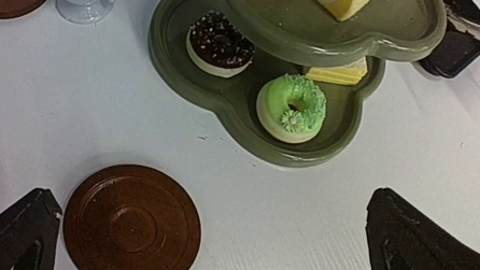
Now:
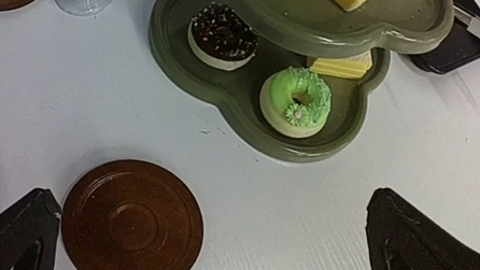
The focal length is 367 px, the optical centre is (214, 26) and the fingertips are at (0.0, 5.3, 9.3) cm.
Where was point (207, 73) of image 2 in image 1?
[205, 80]
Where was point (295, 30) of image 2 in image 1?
[288, 40]
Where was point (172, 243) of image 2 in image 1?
[170, 245]
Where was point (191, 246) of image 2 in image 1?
[188, 248]
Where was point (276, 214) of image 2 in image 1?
[272, 217]
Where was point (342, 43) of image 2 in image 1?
[335, 52]
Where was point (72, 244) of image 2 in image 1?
[74, 246]
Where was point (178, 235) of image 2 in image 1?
[176, 237]
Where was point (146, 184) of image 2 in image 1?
[146, 188]
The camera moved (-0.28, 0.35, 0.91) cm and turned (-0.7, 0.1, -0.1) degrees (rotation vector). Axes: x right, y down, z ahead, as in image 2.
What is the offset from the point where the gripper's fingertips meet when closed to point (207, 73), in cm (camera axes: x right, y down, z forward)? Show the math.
Match in image 1: (205, 80)
Lens distortion: small
With the camera's turn undone = (205, 80) rotated by (0.7, -0.1, 0.1) degrees = (204, 75)
Parallax in x = 204 - 207 = -3 px, too small to triangulate
Depth: about 34.2 cm
Right of the camera = (x - centre x) * depth / focal length = (207 - 214) * 34.2 / 367 = -0.7 cm
Down from the camera = (y - centre y) * depth / focal length = (73 - 26) * 34.2 / 367 = 4.4 cm
Offset = (right, down, depth) - fingertips = (-0.7, 4.4, 34.2) - (0.0, 5.3, 9.3) = (-0.7, -0.9, 24.9) cm
Between the fingers? no
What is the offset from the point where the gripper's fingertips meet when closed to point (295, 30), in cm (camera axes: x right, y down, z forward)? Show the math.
Match in image 1: (288, 40)
Lens distortion: small
With the camera's turn undone = (288, 40) rotated by (0.7, -0.1, 0.1) degrees = (287, 36)
Parallax in x = 287 - 295 = -8 px, too small to triangulate
Depth: about 22.2 cm
Right of the camera = (x - centre x) * depth / focal length = (295 - 214) * 22.2 / 367 = 4.9 cm
Down from the camera = (y - centre y) * depth / focal length = (30 - 26) * 22.2 / 367 = 0.2 cm
Offset = (right, down, depth) - fingertips = (4.9, 0.2, 22.2) - (0.0, 5.3, 9.3) = (4.9, -5.1, 12.9) cm
Between the fingers? no
